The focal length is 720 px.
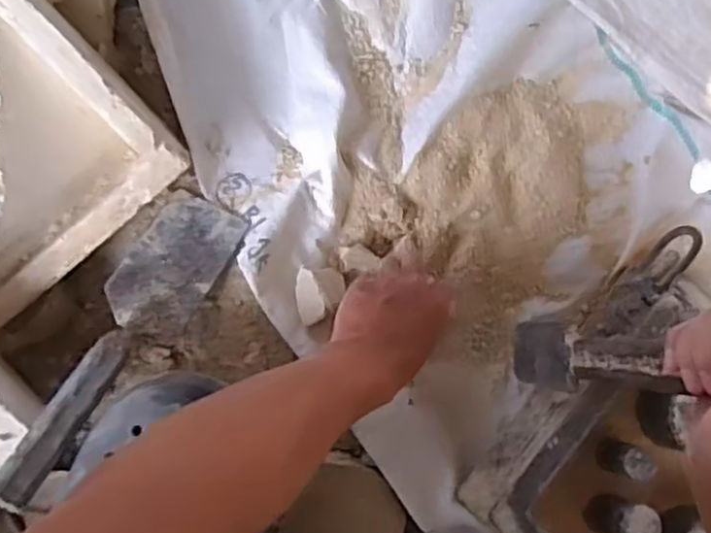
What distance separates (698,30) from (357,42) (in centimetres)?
32.8

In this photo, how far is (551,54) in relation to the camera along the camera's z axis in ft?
2.180

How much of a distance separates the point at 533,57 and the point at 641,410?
13.16 inches

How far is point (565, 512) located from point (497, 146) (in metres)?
0.320

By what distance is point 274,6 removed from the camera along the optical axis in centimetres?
65.6

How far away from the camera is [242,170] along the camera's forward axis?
645 millimetres

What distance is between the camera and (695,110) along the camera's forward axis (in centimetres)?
66.0

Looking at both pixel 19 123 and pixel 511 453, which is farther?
pixel 511 453

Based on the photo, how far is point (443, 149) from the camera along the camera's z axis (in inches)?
25.27

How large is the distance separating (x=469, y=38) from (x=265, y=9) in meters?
0.190

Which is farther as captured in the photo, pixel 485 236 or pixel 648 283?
pixel 485 236

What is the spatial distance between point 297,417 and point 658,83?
0.507m

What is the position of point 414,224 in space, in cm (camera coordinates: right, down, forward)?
(5.3, -3.8, 63.8)

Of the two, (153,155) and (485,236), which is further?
(485,236)

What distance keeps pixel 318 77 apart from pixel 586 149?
26.5 centimetres

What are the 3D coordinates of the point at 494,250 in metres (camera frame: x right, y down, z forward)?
(0.127, -0.015, 0.643)

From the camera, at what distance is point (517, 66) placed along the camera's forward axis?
662 millimetres

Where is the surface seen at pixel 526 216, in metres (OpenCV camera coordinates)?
(0.158, -0.046, 0.649)

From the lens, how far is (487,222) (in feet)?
2.106

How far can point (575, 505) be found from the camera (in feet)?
1.902

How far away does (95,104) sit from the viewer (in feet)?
1.770
